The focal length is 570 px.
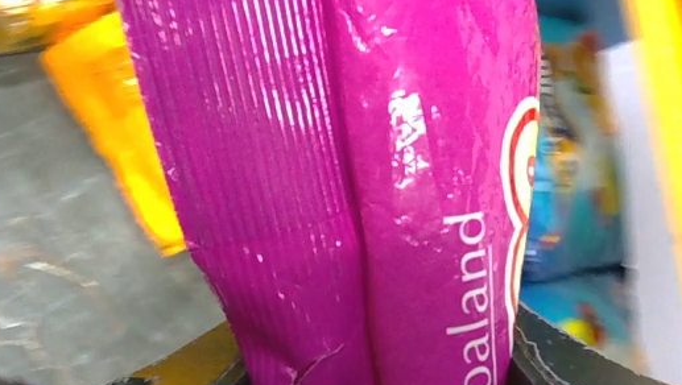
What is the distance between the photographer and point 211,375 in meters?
0.079

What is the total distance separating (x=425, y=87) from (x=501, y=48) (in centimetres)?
1.4

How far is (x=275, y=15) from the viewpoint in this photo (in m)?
0.070

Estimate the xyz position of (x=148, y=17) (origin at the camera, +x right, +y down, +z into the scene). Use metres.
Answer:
(-0.022, -0.020, 0.069)

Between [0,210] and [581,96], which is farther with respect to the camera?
[581,96]

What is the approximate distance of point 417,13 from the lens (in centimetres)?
7.1

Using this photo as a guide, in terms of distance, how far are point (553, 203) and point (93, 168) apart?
0.274 meters

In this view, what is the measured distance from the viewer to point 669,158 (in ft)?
0.820

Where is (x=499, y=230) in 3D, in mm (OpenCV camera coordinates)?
(23, 5, 81)

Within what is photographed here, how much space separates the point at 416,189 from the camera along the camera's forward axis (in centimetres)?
7.5

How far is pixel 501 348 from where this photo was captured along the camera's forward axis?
8.3 cm

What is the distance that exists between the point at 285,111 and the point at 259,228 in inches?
0.61

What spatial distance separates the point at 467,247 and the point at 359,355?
0.074 ft

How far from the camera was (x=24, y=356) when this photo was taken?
0.308 meters

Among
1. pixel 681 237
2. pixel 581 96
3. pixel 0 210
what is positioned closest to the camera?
pixel 681 237

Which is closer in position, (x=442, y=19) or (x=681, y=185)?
(x=442, y=19)

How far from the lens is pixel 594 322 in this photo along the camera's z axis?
0.331 metres

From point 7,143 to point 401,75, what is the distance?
0.319 m

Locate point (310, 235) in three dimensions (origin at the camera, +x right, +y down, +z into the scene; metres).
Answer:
(-0.004, 0.006, 0.076)

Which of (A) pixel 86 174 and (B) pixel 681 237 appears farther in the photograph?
(A) pixel 86 174

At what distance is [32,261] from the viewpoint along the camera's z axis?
0.321 meters

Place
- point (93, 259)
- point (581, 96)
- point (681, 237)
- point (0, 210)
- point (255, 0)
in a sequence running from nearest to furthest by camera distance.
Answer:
1. point (255, 0)
2. point (681, 237)
3. point (0, 210)
4. point (93, 259)
5. point (581, 96)
